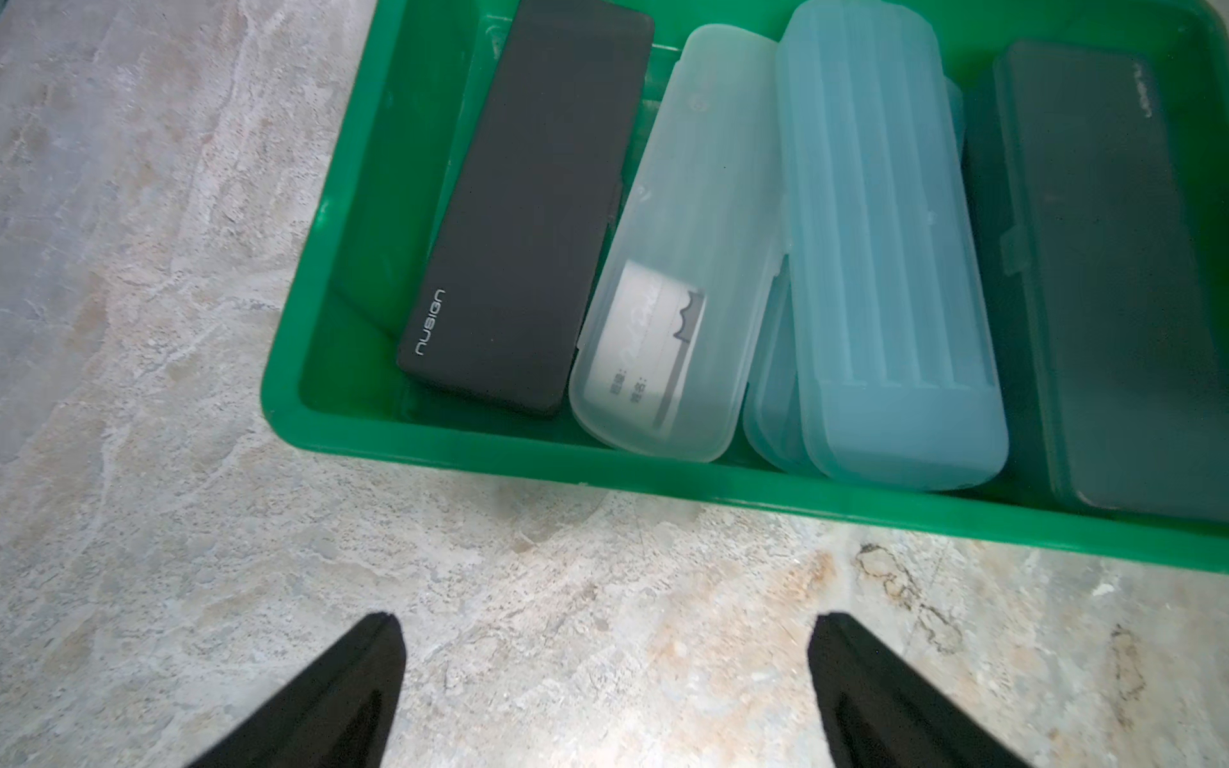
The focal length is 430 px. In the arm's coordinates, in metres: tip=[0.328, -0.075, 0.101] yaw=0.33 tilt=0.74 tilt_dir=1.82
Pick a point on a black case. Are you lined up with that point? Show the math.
Black case: at (488, 342)
Where the gripper would land if it went straight down: (593, 573)
Gap right in the image: about -0.045 m
Gap up in the image: about 0.086 m
Image right, in the arm's axes = (cos(yaw), sin(yaw)) = (cos(0.33), sin(0.33)) = (0.946, 0.324)
Image up, in the arm's axes = (-sin(yaw), cos(yaw)) = (-0.324, 0.946)
Move = gap right * image right + gap up * image up = -0.045 * (0.946, 0.324) + 0.086 * (-0.324, 0.946) = (-0.070, 0.067) m
Goal = tip + move = (0.328, -0.075) + (-0.070, 0.067) = (0.258, -0.008) m
Distance to move = sqrt((-0.070)^2 + 0.067^2) = 0.097 m
Lined up (within 0.02 m)? 0.097 >= 0.02, so no
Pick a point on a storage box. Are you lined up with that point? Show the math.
Storage box: at (339, 401)
Where the gripper would land if it went straight down: (593, 573)
Gap right in the image: about -0.092 m
Gap up in the image: about 0.059 m
Image right, in the arm's axes = (cos(yaw), sin(yaw)) = (cos(0.33), sin(0.33)) = (0.946, 0.324)
Image up, in the arm's axes = (-sin(yaw), cos(yaw)) = (-0.324, 0.946)
Move = gap right * image right + gap up * image up = -0.092 * (0.946, 0.324) + 0.059 * (-0.324, 0.946) = (-0.106, 0.026) m
Goal = tip + move = (0.328, -0.075) + (-0.106, 0.026) = (0.222, -0.049) m
Distance to move = sqrt((-0.106)^2 + 0.026^2) = 0.109 m
Lined up (within 0.02 m)? 0.109 >= 0.02, so no
